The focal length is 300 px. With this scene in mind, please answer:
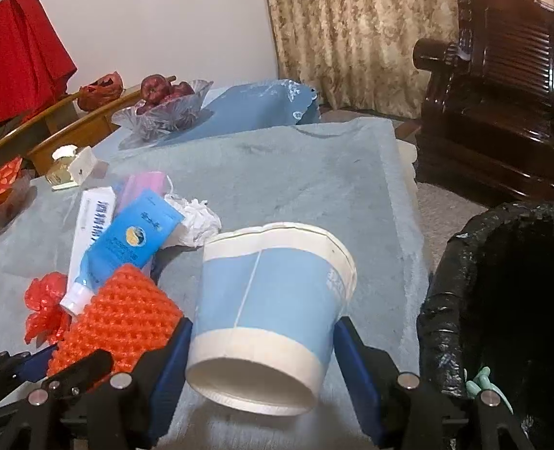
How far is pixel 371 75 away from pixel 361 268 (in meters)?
2.097

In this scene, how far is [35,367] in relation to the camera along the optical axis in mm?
135

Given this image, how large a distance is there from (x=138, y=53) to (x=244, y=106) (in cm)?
134.3

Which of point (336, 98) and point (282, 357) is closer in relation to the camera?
point (282, 357)

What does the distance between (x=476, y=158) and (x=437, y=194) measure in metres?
0.242

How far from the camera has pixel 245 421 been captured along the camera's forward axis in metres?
0.151

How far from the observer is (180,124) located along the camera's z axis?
2.106 ft

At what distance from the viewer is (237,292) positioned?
0.108 metres

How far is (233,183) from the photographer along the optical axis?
37.9 cm

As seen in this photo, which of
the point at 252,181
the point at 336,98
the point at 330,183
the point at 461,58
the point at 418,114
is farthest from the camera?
the point at 336,98

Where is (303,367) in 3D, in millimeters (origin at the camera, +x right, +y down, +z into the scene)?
(9, 48, 92)

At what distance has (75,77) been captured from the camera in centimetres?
125.6

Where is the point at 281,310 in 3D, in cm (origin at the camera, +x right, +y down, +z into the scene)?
(0.2, 3.0, 10.1)

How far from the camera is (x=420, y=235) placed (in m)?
0.227

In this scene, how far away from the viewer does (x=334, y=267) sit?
0.402 feet

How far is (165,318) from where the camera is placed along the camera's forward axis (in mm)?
195

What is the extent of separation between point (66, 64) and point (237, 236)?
1.501 m

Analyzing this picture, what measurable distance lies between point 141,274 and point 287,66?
2537 mm

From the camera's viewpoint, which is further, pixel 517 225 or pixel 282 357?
pixel 517 225

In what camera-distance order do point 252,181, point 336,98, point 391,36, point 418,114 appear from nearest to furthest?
point 252,181 < point 391,36 < point 418,114 < point 336,98

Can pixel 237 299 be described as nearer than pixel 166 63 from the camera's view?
Yes

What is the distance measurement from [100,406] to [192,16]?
7.400 ft

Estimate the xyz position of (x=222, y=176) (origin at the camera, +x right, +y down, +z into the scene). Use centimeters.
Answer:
(-7.4, -6.7, 40.2)
